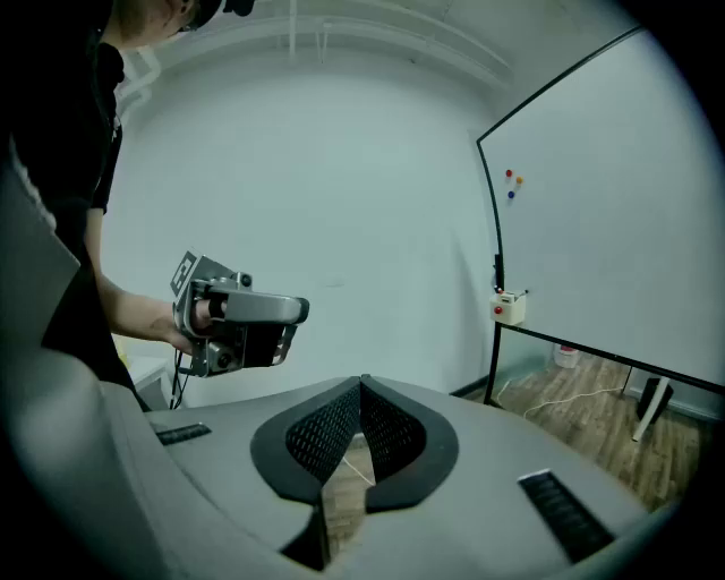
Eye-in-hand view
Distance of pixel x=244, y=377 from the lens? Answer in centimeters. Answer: 83.6
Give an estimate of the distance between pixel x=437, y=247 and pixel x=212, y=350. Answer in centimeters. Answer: 118.9
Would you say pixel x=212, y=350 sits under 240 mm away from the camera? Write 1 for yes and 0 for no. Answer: 1
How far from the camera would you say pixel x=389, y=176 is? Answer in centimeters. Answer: 96.9
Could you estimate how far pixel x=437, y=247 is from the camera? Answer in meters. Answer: 1.070
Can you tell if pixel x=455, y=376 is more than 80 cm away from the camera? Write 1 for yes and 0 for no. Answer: 1
